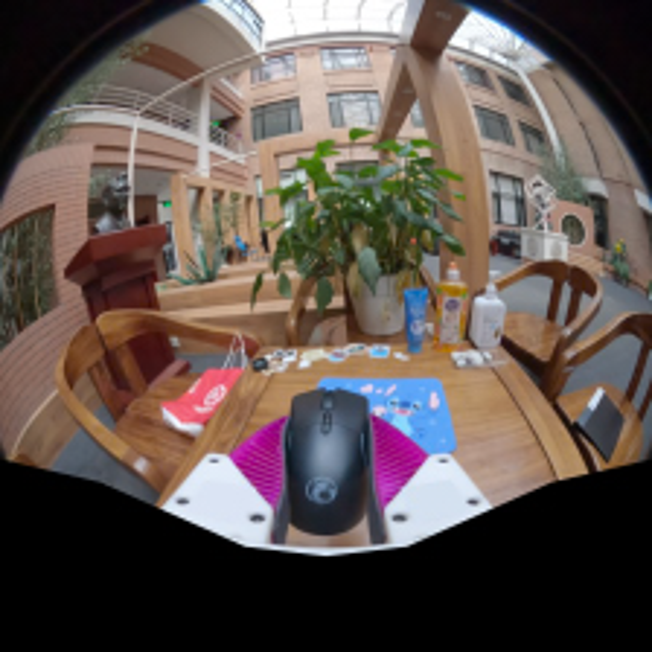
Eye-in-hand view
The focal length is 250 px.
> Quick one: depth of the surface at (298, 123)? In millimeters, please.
About 4904 mm.
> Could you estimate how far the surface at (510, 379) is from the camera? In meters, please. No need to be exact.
About 0.43 m.
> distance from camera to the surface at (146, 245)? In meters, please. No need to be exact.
About 1.15 m.
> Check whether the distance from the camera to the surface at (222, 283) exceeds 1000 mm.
Yes.
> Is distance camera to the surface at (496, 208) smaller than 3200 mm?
No.
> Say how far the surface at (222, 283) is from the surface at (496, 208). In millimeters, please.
About 6694 mm.
